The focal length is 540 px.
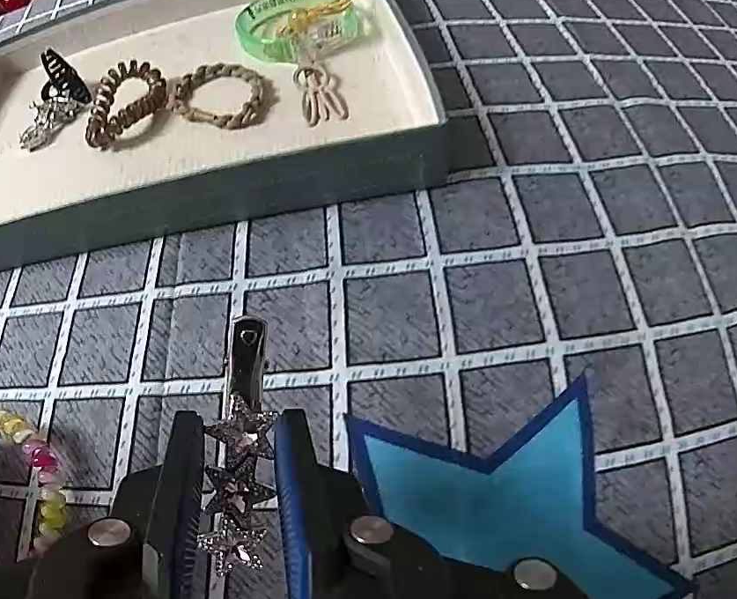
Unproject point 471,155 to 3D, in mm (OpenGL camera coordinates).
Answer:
(49, 65, -241)

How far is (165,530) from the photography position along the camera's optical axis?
73mm

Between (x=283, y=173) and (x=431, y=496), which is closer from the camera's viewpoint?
(x=431, y=496)

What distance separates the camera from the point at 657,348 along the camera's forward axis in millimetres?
186

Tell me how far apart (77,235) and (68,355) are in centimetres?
5.6

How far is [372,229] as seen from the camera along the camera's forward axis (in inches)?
8.74

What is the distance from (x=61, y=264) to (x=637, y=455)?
25.6 cm

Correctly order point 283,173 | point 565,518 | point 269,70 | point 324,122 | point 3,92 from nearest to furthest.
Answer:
point 565,518 < point 283,173 < point 324,122 < point 269,70 < point 3,92

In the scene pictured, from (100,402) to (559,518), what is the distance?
0.171 m

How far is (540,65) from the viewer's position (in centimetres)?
27.6

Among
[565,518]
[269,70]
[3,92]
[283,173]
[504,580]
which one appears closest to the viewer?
[504,580]

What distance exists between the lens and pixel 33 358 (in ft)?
0.652

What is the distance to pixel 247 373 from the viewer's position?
0.127 m

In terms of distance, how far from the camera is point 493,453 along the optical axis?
17.2 centimetres

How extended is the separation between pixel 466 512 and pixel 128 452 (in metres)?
0.119

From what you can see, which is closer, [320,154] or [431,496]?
[431,496]

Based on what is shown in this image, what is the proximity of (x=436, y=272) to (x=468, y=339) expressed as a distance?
31mm

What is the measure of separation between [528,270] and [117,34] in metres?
0.323

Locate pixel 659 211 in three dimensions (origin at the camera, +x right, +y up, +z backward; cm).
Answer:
(13.4, 3.8, -21.9)

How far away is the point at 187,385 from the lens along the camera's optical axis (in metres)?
0.189

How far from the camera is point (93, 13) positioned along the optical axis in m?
0.310

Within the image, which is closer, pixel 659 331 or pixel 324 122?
pixel 659 331

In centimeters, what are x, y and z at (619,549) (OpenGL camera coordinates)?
(8.7, -7.9, -15.1)
